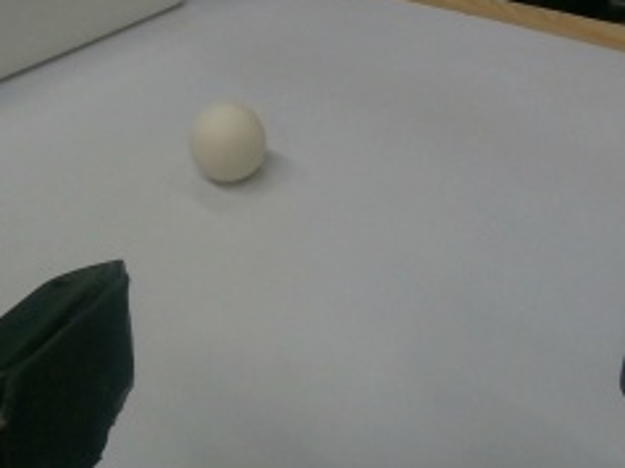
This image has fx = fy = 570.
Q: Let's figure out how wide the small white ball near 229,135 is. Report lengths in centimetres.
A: Looks like 3.5 centimetres.
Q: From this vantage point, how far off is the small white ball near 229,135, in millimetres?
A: About 281 millimetres.
